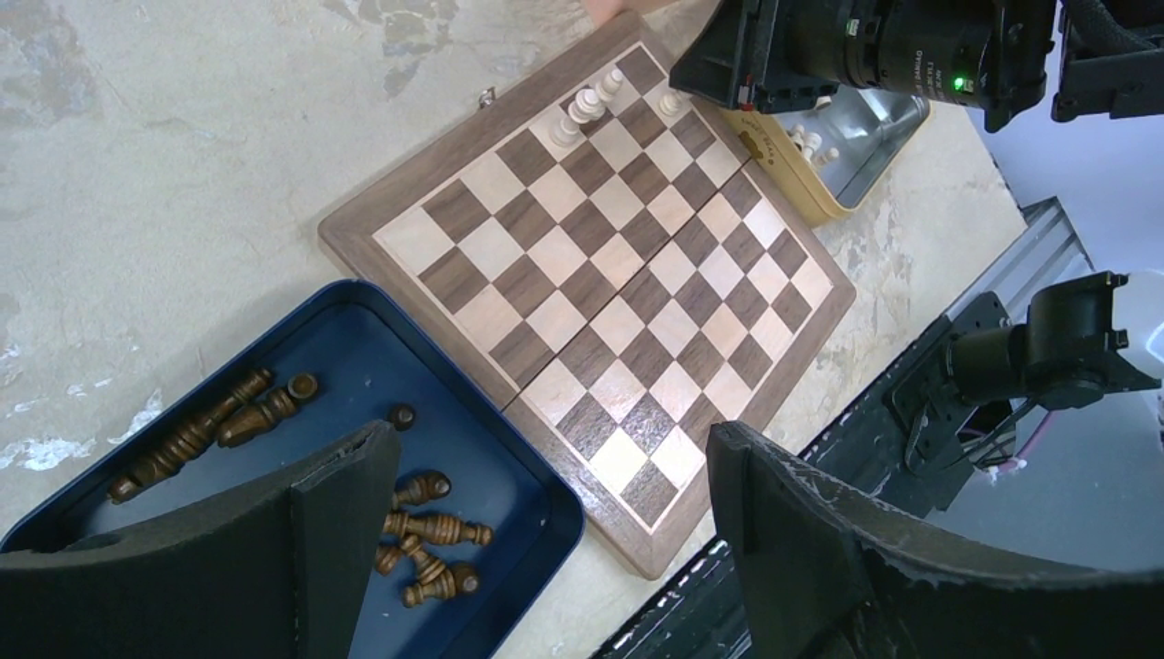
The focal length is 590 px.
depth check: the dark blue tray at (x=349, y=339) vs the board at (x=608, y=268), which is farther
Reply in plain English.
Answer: My answer is the board.
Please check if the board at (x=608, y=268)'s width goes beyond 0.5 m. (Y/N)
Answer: N.
